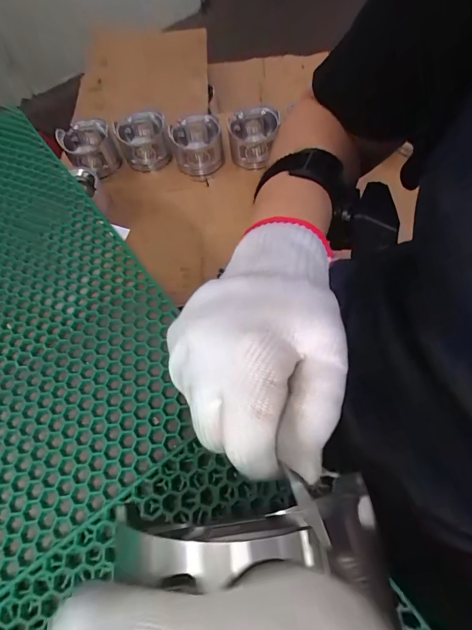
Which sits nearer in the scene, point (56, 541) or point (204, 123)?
point (56, 541)

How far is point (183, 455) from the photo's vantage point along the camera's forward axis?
9.12 inches

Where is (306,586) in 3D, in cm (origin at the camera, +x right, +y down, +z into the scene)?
(2.0, 7.6, 9.7)

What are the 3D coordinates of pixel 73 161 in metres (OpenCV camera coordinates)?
(-0.347, -0.327, 0.745)

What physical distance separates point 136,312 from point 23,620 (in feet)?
0.655

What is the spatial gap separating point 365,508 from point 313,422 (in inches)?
1.98

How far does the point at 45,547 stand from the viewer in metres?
0.215

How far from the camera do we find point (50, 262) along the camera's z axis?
319 mm

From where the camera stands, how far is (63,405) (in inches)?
10.08

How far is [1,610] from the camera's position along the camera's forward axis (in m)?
0.199

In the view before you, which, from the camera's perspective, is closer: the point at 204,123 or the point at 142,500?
the point at 142,500

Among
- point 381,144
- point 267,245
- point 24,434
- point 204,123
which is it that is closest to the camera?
point 267,245

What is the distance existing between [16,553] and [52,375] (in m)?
0.113

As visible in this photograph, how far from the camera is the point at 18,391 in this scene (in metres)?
0.262

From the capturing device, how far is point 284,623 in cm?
8.6

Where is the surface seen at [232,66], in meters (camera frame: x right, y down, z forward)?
(-0.011, -0.822, 1.155)

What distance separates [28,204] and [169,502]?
0.313 meters

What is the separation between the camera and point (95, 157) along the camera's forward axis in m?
0.764

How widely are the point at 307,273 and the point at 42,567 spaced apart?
9.04 inches

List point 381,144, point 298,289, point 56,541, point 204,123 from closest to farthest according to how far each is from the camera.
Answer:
point 298,289 → point 56,541 → point 381,144 → point 204,123

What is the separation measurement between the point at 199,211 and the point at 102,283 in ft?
1.801

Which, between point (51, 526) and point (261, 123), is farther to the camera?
point (261, 123)

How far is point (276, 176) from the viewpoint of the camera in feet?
0.807
